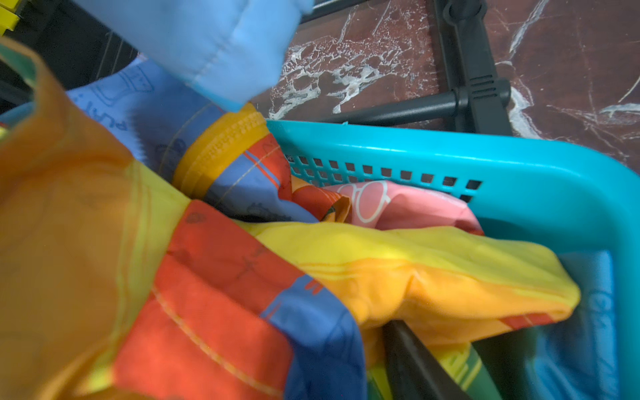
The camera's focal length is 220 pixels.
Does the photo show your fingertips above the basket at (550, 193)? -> no
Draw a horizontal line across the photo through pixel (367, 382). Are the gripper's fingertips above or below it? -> above
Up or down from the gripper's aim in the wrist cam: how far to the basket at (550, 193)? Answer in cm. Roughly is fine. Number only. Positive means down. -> -5
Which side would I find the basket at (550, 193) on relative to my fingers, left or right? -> right
